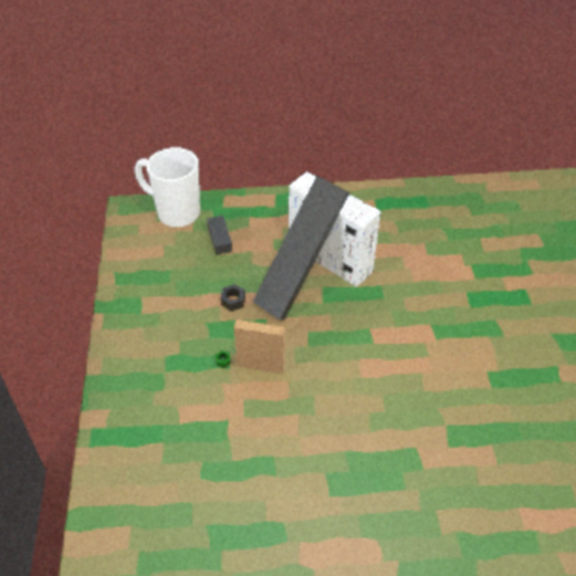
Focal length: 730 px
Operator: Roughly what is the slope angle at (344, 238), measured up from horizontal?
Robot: 90°
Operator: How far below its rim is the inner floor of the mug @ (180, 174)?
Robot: 3.6 inches
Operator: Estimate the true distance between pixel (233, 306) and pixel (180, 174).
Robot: 10.0 inches
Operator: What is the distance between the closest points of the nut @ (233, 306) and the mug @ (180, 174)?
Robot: 6.1 inches
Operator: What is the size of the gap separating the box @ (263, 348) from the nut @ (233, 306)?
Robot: 3.1 inches
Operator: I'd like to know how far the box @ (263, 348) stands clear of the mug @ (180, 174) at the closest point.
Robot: 10.3 inches
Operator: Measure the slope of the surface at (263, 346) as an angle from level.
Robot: 90°
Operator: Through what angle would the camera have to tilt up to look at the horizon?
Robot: 49°
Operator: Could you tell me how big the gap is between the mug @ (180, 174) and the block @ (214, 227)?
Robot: 1.0 inches
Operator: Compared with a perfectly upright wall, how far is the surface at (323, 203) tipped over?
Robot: 43°
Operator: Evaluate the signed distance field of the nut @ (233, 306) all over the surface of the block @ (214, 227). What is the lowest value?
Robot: 3.0 inches
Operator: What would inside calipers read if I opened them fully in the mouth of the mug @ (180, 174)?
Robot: 2.8 inches
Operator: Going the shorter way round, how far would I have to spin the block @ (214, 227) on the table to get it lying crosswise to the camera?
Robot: 74°
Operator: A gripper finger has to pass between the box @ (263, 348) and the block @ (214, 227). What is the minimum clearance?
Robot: 7.4 inches
